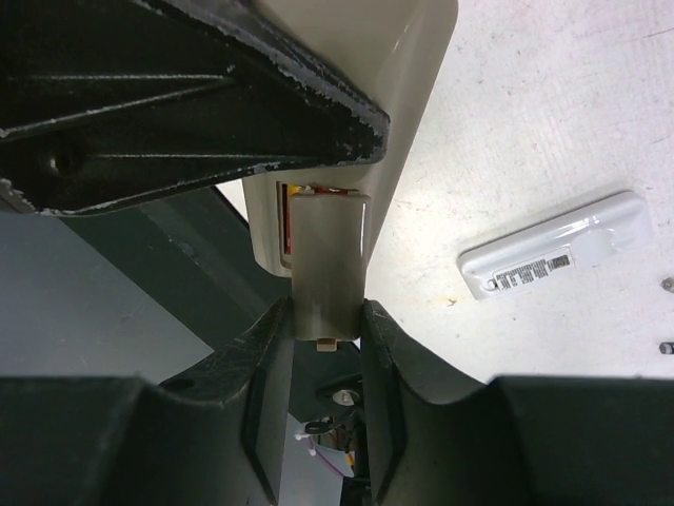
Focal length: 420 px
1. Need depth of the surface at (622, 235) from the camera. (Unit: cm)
Approx. 28.4 cm.
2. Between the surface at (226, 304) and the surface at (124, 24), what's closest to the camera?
The surface at (124, 24).
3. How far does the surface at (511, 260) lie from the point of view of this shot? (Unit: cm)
Approx. 30.8 cm.
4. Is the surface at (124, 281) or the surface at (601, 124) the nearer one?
The surface at (601, 124).
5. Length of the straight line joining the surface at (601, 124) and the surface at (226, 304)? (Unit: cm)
Approx. 32.8 cm.
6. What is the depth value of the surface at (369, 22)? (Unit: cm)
Approx. 7.6 cm.
